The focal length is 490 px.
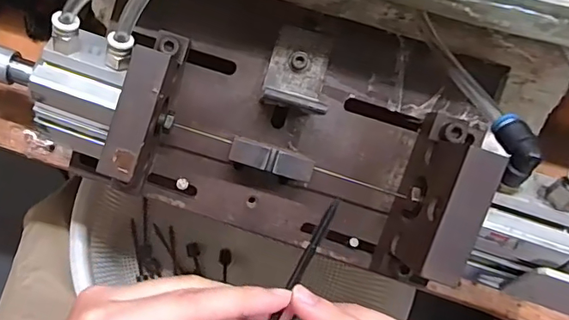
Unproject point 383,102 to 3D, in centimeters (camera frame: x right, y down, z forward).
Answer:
(5.9, -3.6, 33.3)

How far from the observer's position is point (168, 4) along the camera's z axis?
12.15 inches

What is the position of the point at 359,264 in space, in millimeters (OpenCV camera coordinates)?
(46, 68, 338)

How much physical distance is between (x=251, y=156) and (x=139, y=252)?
0.366m

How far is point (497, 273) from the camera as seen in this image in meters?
0.309

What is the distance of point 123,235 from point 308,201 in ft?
1.163

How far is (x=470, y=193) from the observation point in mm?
269

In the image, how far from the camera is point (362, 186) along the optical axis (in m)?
0.337

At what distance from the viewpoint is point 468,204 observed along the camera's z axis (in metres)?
0.269

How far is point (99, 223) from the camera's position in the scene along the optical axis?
0.598 metres

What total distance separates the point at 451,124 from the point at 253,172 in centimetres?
12.0

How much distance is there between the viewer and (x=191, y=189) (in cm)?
32.3

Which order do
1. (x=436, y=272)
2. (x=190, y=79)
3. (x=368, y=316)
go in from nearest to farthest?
(x=368, y=316), (x=436, y=272), (x=190, y=79)

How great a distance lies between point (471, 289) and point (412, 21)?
0.606 feet

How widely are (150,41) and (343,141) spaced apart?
5.41 inches

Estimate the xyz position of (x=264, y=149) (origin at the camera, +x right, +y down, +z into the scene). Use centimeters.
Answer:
(-1.4, -0.6, 29.5)

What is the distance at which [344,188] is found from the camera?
335mm

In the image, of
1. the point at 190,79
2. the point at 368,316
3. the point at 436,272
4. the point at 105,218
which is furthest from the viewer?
the point at 105,218

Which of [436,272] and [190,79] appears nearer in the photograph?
[436,272]

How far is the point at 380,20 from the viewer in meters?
0.345

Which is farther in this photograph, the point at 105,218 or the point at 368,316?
the point at 105,218

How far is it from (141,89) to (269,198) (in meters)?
0.121

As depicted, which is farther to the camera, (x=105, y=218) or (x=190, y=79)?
(x=105, y=218)
